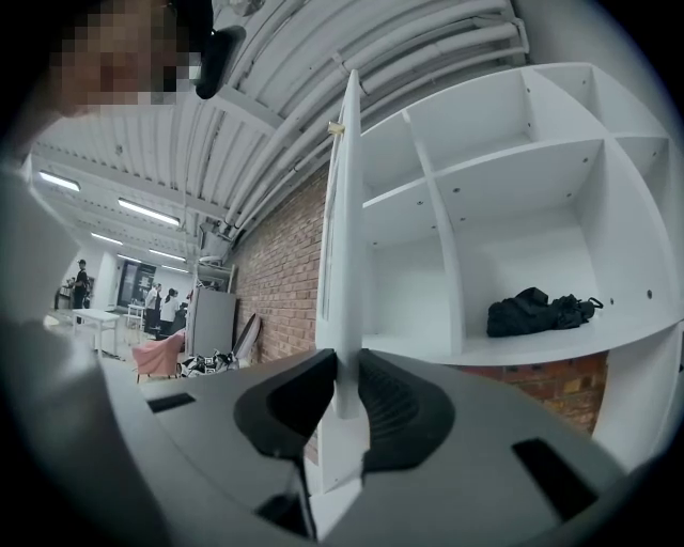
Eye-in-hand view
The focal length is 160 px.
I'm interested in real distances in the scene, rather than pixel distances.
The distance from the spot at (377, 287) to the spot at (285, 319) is 77.9 cm.
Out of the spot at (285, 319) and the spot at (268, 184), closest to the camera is the spot at (285, 319).
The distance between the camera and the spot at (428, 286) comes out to 44.8 cm.
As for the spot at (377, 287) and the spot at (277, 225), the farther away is the spot at (277, 225).
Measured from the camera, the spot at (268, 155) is 107.5 cm away.
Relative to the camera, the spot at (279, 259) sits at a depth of 134.0 cm.
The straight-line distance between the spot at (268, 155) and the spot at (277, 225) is 68.8 cm.
